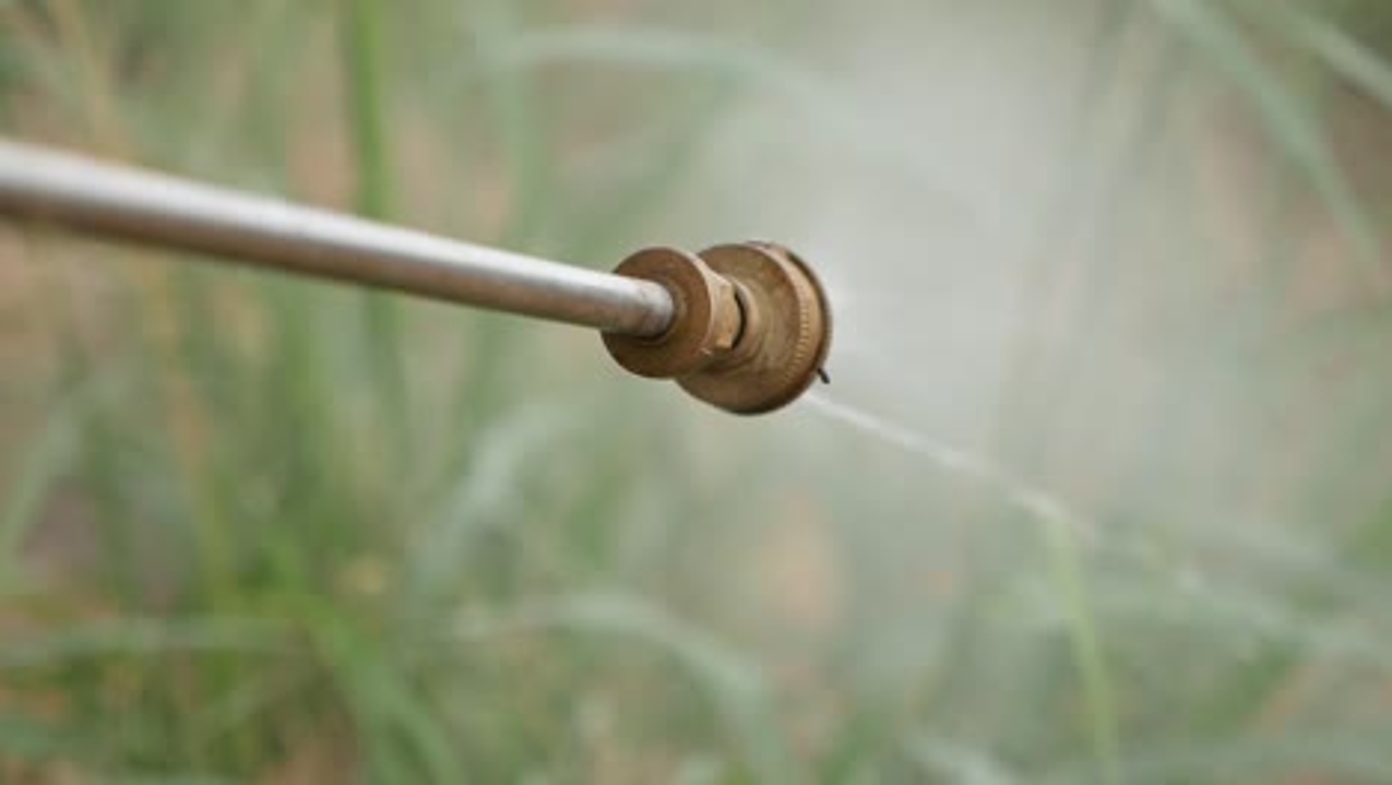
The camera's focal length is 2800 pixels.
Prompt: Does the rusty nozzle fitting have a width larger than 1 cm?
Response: Yes

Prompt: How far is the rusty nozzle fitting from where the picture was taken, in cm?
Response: 41

